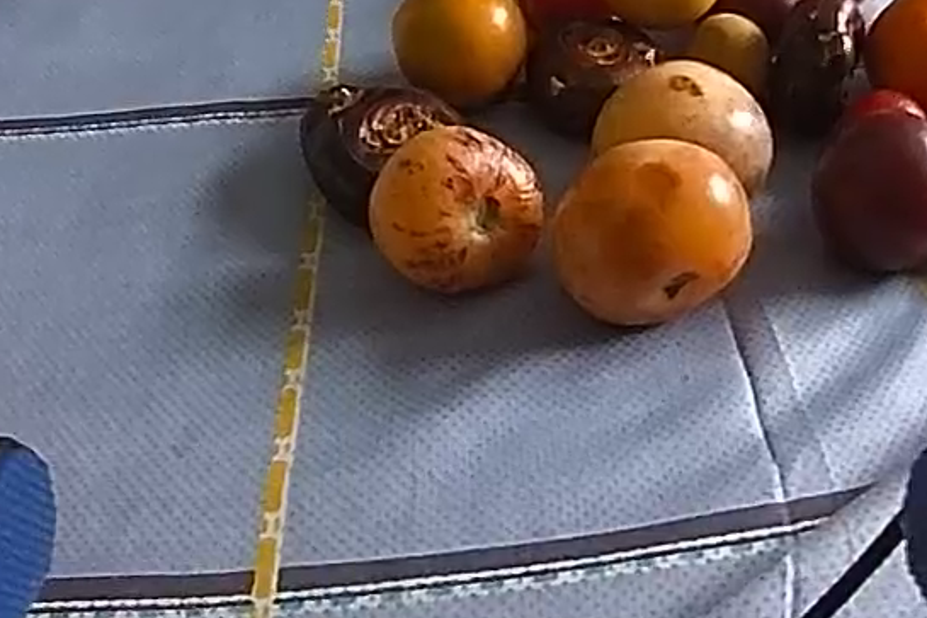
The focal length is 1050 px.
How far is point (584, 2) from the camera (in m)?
0.320
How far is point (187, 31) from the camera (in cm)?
34.6
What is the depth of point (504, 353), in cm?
23.5
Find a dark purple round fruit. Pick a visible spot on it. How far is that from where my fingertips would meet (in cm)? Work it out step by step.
Where the fingertips would meet: pixel (475, 432), depth: about 13.1 cm
Dark purple round fruit: pixel (883, 184), depth: about 23.8 cm
Ahead = object depth - fingertip depth = 23.8 - 13.1 = 10.7 cm
Right of the fingertips: about 9.8 cm
Down from the fingertips: about -2.9 cm
Distance = sqrt(ahead^2 + right^2 + down^2) = sqrt(10.7^2 + 9.8^2 + (-2.9)^2) = 14.8 cm
